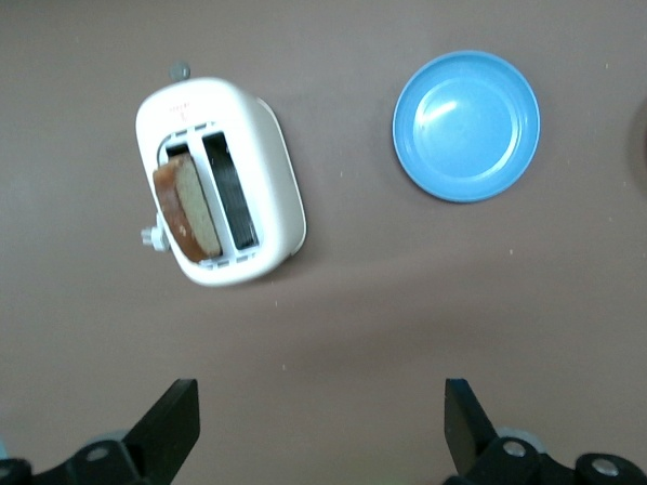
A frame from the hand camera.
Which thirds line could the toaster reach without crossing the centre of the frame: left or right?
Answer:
Left
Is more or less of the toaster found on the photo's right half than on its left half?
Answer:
Less
